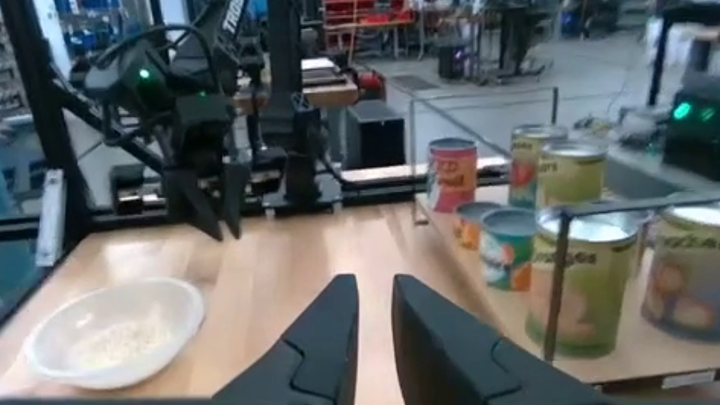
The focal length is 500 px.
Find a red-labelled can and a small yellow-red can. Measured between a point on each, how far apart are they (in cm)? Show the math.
Red-labelled can: pixel (452, 153), depth: about 60.5 cm
Small yellow-red can: pixel (466, 218), depth: about 53.8 cm
Difference across the image: about 8.1 cm
Depth difference = 60.5 - 53.8 = 6.7 cm
Total distance = sqrt(difference across the image^2 + depth difference^2) = sqrt(8.1^2 + 6.7^2) = 10.5 cm
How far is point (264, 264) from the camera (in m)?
0.65
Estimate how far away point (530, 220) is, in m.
0.47
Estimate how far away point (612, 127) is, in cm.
370.1
